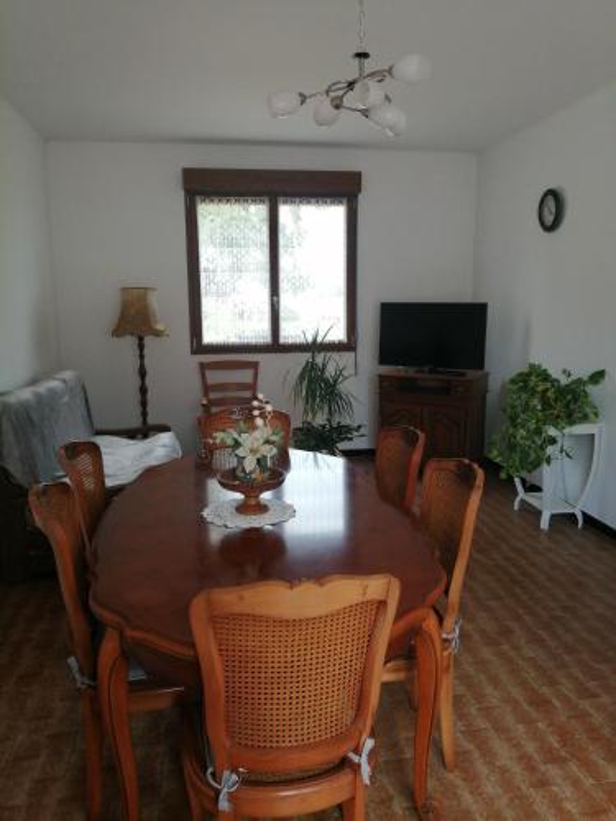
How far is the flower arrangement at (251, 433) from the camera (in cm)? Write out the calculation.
Opposite edges: (257, 395), (257, 479)
Actual span ≈ 28.8 cm
Apparent span = 479 - 395 = 84 px
Focal length ≈ 600 px
Depth = focal length * actual span / apparent span = 600 * 28.8 / 84 = 205.7 cm
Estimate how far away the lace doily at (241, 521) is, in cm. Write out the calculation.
Opposite edges: (201, 514), (295, 514)
Actual span ≈ 32.6 cm
Apparent span = 295 - 201 = 94 px
Depth = focal length * actual span / apparent span = 600 * 32.6 / 94 = 208.1 cm
